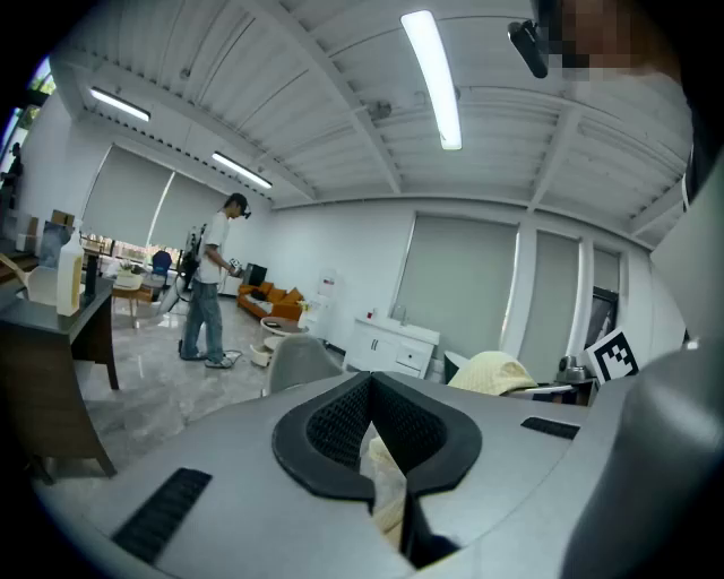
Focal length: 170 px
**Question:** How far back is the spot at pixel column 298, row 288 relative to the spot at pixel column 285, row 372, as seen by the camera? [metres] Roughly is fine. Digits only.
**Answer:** 2.6

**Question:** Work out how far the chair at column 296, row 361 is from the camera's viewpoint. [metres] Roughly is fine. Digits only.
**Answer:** 0.8

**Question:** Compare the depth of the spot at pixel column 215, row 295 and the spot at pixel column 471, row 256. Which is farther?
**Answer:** spot at pixel column 471, row 256

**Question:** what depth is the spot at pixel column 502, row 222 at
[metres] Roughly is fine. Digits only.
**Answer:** 2.0

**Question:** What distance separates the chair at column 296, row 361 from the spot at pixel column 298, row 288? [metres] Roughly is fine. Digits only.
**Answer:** 2.8

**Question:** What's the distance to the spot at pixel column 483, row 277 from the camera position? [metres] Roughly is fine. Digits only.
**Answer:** 2.0

